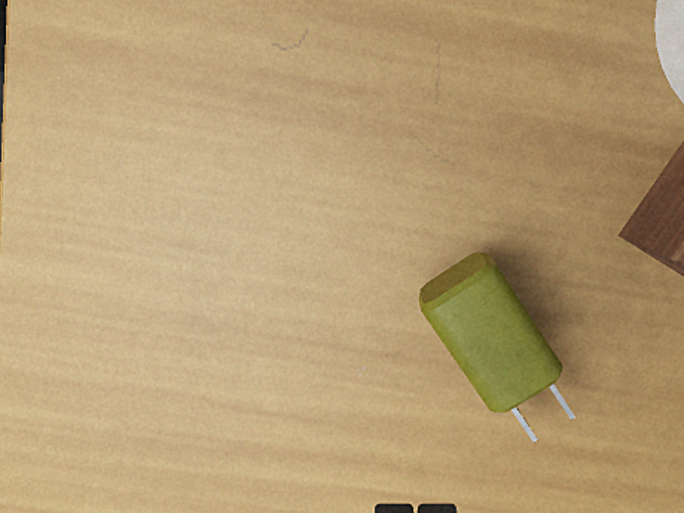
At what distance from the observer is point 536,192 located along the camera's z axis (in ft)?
0.599

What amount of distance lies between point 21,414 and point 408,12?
170mm

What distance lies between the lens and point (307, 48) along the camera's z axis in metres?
0.179

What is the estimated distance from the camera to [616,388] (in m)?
0.192

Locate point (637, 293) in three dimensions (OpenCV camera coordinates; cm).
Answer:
(8.9, 1.1, 18.6)

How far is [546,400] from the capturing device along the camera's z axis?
0.195 meters

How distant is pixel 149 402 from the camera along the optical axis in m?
0.203

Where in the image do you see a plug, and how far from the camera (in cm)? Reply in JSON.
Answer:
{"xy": [491, 335], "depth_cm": 16.6}

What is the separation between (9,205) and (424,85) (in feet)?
0.414

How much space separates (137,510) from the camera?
210 mm

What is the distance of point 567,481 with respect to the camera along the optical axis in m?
0.199

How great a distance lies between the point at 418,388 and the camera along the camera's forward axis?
7.73 inches

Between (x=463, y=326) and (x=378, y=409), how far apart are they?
48 millimetres

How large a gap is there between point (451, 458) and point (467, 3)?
0.449ft

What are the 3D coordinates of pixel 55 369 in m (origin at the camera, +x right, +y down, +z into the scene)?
(-0.089, 0.035, 0.202)
